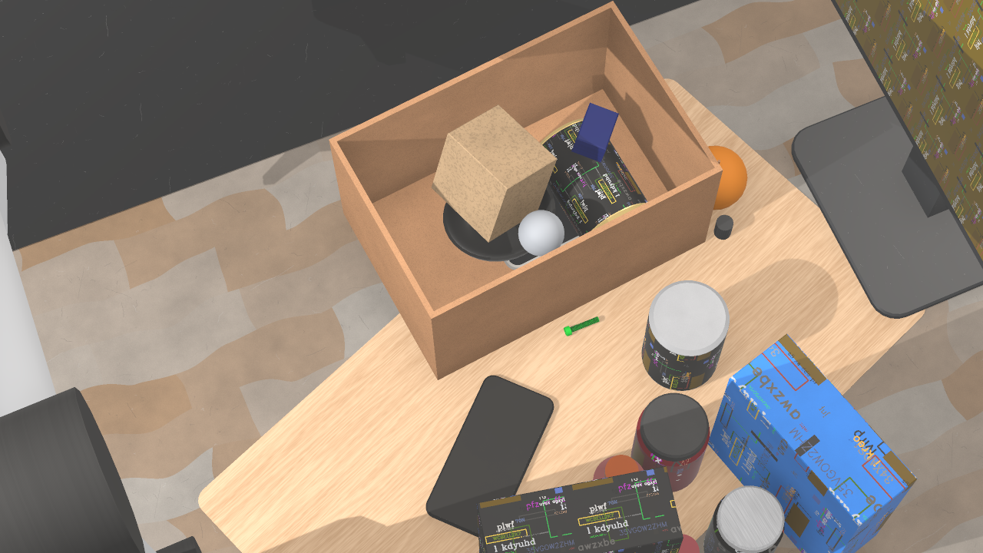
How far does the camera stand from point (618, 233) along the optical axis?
5.750 ft

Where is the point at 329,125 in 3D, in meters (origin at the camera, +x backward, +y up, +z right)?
(-2.294, 0.180, -0.194)

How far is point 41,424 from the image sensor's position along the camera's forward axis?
40.62 inches

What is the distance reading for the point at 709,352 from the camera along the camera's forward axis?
5.754 ft

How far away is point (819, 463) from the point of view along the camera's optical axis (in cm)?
161.6

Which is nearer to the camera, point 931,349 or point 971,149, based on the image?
point 971,149

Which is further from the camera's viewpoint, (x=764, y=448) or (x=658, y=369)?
(x=658, y=369)

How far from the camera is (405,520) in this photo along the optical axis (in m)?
1.803

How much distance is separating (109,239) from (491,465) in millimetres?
447

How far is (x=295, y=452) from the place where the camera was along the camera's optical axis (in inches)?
71.96

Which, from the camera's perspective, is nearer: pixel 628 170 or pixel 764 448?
pixel 764 448

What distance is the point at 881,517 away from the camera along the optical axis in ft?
5.489

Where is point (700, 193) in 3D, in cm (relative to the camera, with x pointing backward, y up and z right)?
(-177.0, 7.7, 19.2)

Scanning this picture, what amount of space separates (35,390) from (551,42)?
83.3 cm

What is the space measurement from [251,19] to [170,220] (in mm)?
242

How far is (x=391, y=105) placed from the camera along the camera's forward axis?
2.311 meters

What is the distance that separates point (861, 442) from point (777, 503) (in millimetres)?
108
